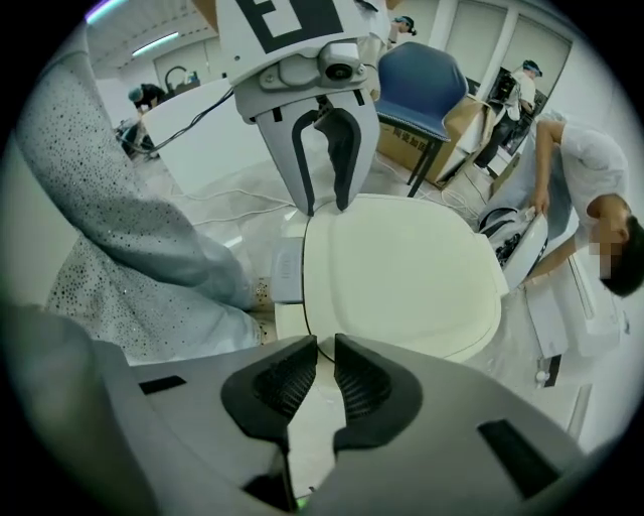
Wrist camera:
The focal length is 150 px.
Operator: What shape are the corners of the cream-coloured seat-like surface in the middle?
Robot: Rounded.
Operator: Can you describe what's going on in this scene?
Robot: Two robotic grippers are positioned around a cream-coloured, rounded surface that looks like a toilet lid or seat. Someone in sparkly light trousers stands on the left, while a person in a white T-shirt leans over on the right holding something. Behind them are a blue chair, a cardboard box, loose cables and other people in a bright room.
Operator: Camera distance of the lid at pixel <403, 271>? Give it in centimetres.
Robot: 14.5
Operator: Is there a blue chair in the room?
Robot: Yes, there is.
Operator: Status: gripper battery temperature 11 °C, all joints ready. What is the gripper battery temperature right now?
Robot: The gripper battery temperature is 11 °C.
